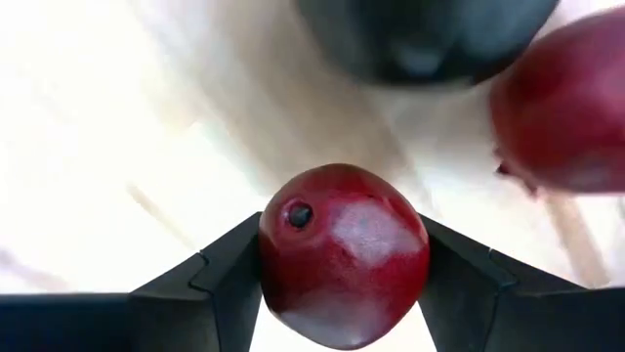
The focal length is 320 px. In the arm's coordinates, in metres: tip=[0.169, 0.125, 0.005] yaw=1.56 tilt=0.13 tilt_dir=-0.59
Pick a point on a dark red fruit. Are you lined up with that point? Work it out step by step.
Dark red fruit: pixel (341, 255)
Going straight down, the gripper lands at: (341, 227)
Error right in the image ≈ -0.001 m
Error up in the image ≈ 0.016 m (measured in the arm's xy plane; from this camera angle, the point appears below the landing spot)
Image right, in the arm's axes = (cos(yaw), sin(yaw)) = (cos(1.56), sin(1.56)) = (0.011, 1.000)
Image up, in the arm's axes = (-sin(yaw), cos(yaw)) = (-1.000, 0.011)
Move = error right × image right + error up × image up = -0.001 × (0.011, 1.000) + 0.016 × (-1.000, 0.011) = (-0.016, -0.001) m
Goal = tip + move = (0.169, 0.125) + (-0.016, -0.001) = (0.153, 0.124) m
Length of the move = √((-0.016)² + (-0.001)²) = 0.016 m
Lined up (within 0.02 m)? 0.016 < 0.02, so yes
